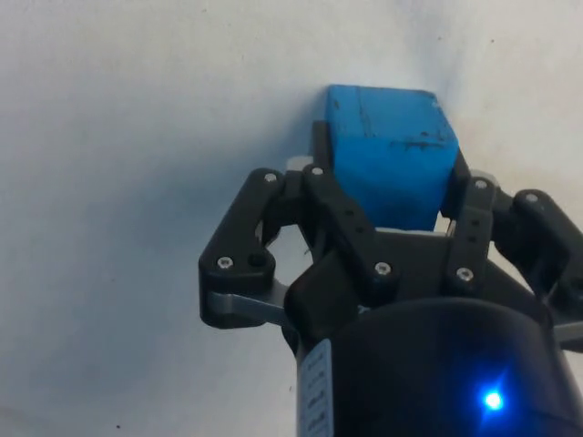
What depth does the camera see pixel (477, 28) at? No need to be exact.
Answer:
Around 10 inches.
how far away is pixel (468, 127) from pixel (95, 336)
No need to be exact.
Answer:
I get 10 inches.
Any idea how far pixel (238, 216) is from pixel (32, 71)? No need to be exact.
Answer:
About 5 inches apart.
